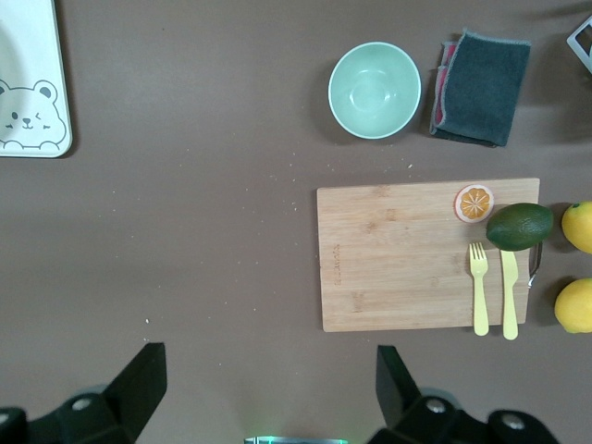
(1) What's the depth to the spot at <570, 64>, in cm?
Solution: 49.8
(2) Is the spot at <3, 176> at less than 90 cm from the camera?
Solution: Yes
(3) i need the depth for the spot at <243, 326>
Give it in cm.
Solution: 60.8
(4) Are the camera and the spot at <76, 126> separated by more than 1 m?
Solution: No
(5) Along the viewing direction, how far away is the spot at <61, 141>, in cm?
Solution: 53.9
